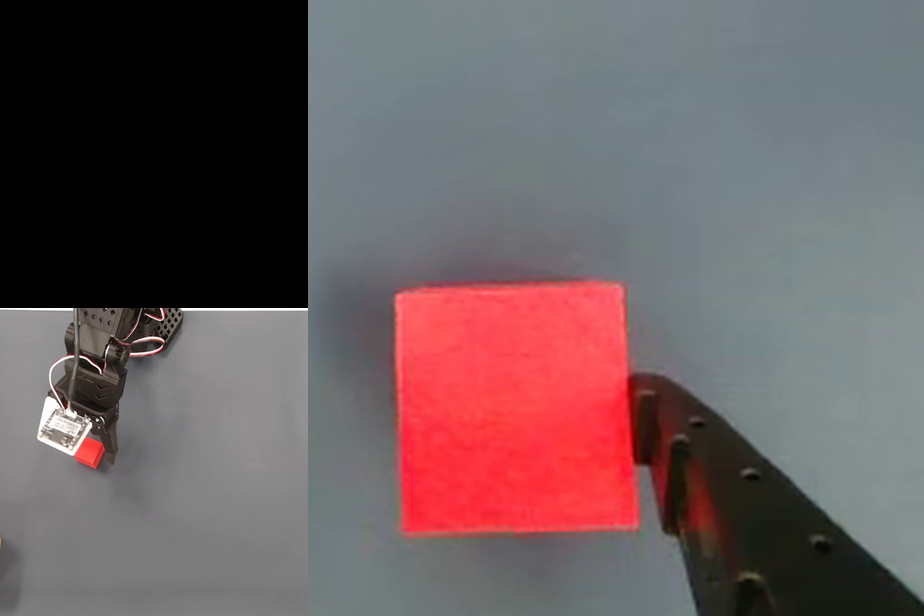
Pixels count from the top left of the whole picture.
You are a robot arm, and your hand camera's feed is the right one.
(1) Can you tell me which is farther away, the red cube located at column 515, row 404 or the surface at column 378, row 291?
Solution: The surface at column 378, row 291, it's more distant.
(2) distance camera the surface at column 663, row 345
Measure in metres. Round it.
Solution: The surface at column 663, row 345 sits about 0.19 m away.
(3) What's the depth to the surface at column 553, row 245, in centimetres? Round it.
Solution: The surface at column 553, row 245 sits about 19 cm away.
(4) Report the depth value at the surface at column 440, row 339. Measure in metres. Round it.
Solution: 0.16 m.
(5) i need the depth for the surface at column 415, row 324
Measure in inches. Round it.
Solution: Around 6 in.
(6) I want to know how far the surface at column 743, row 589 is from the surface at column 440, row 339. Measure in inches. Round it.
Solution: 3 in or so.
